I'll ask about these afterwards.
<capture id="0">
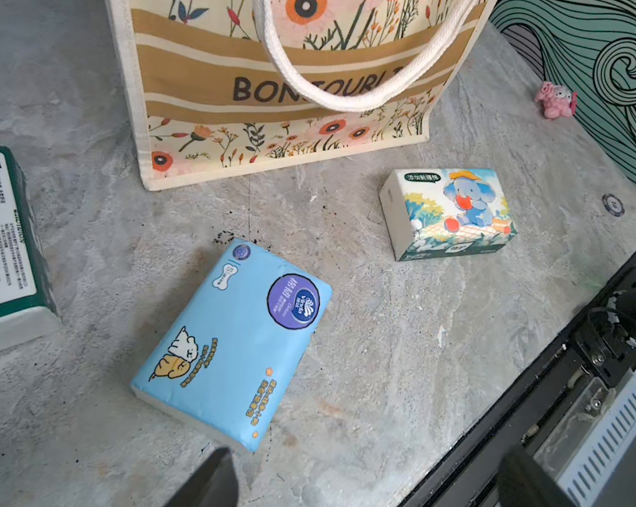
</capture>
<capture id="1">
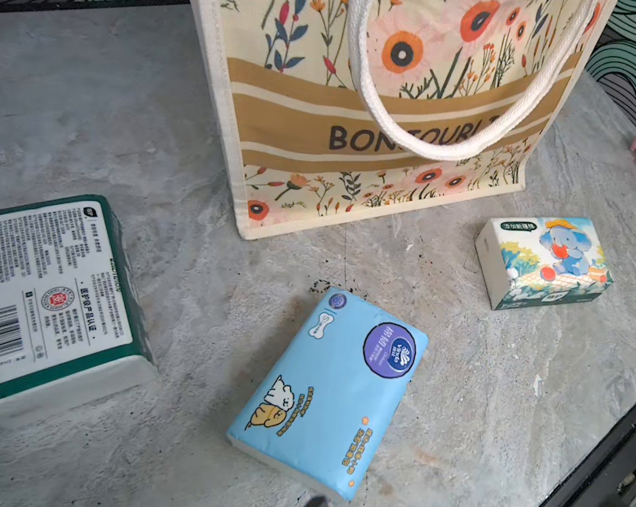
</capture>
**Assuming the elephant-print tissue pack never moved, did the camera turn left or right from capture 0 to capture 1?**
Left

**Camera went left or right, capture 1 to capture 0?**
Right

